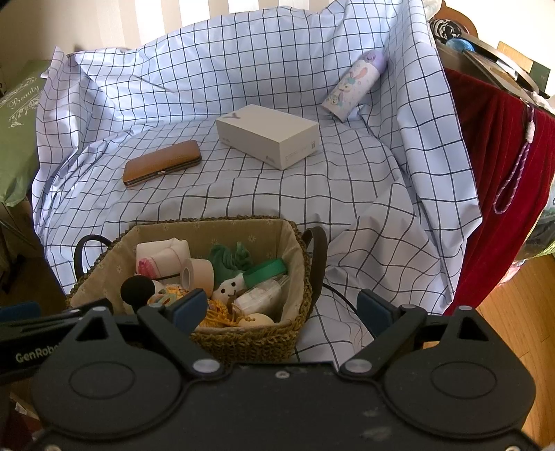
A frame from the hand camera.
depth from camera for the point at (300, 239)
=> It's 28.1 centimetres away.
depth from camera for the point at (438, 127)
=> It's 29.6 centimetres away.
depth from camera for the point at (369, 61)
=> It's 44.9 centimetres away.
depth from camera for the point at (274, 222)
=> It's 32.1 centimetres away.
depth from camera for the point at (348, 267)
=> It's 33.2 centimetres away.
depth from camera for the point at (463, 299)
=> It's 39.7 centimetres away.
